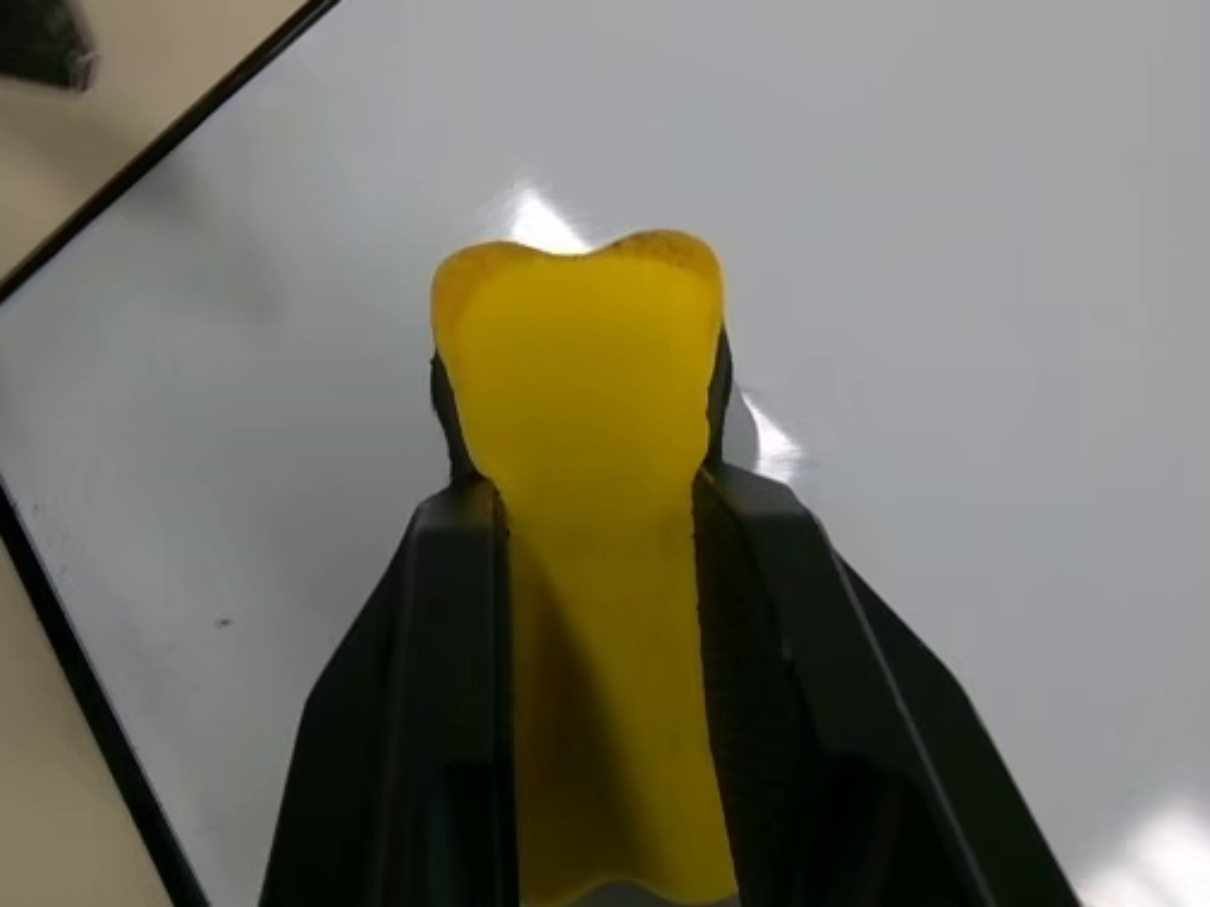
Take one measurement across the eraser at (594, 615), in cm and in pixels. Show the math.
Physical size ~ 6.3 cm
Opposite edges: (574, 251), (610, 882)
Size in pixels = sqrt((610 - 574)**2 + (882 - 251)**2) = 632 px
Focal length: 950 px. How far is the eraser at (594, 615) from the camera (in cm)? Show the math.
Distance from the camera = focal length * physical size / size in pixels = 950 * 6.3 / 632 = 9.5 cm
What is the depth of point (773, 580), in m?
0.073
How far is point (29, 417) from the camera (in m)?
0.163
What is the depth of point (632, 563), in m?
0.096
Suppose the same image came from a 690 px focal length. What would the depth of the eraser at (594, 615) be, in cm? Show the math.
Distance from the camera = focal length * physical size / size in pixels = 690 * 6.3 / 632 = 6.9 cm
